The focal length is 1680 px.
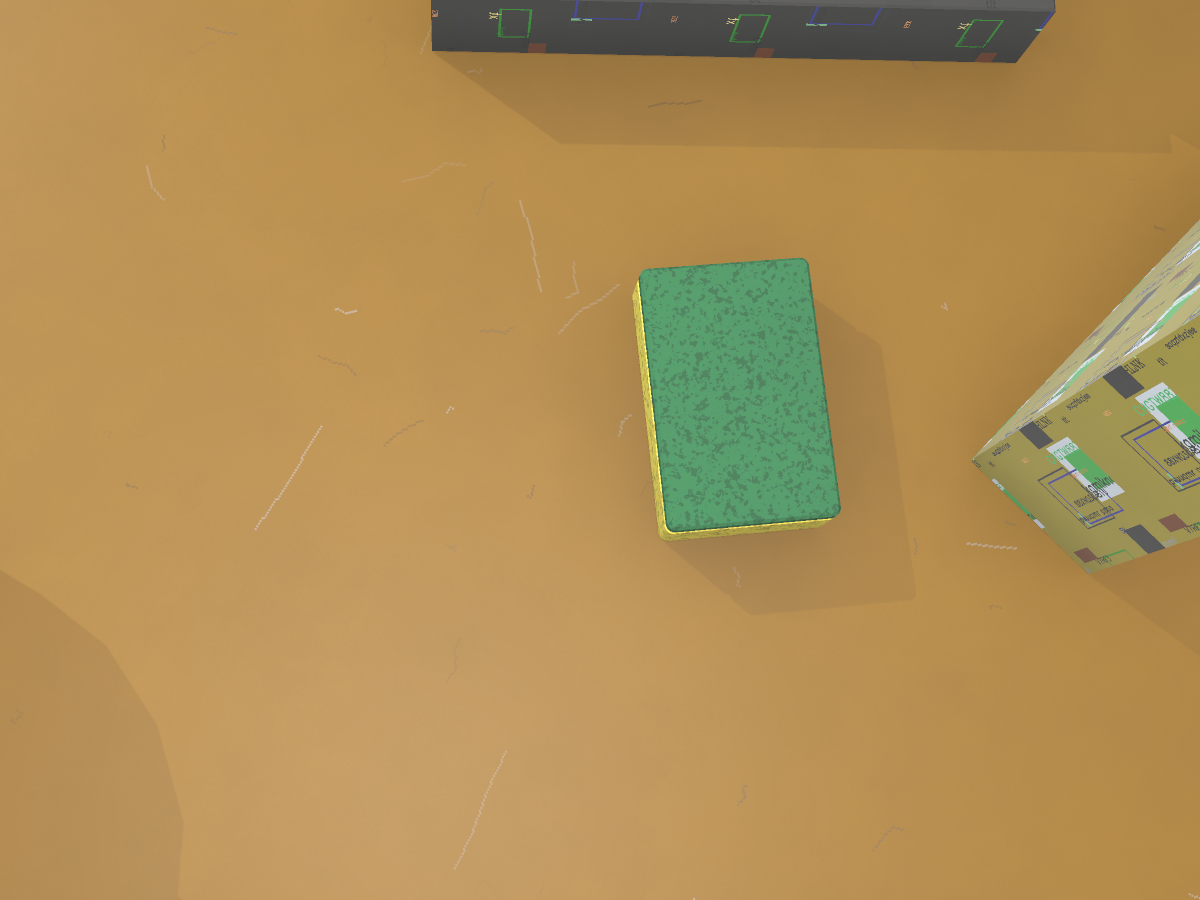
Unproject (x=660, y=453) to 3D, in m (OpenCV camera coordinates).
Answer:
(0.020, 0.001, 0.558)

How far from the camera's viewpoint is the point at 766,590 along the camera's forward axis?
0.578 m

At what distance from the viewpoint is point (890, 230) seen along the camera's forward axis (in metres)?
0.609

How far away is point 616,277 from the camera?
0.596 meters

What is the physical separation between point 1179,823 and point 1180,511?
13.6 cm

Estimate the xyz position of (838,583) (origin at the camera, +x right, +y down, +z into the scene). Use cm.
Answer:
(8.3, 4.6, 58.1)

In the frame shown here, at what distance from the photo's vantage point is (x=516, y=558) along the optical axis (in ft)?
1.880

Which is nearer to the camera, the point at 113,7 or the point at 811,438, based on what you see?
the point at 811,438

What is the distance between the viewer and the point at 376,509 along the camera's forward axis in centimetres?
57.2

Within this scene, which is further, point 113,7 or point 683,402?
point 113,7

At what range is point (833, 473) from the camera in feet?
1.842

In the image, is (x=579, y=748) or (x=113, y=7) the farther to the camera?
(x=113, y=7)

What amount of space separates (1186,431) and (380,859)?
28.5 centimetres

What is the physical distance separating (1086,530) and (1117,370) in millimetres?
111

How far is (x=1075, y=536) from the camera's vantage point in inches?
22.56

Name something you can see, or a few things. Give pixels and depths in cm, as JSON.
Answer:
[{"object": "sponge", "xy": [734, 399], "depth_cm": 56.3}]

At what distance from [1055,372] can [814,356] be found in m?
0.094

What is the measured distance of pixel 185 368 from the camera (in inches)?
22.68
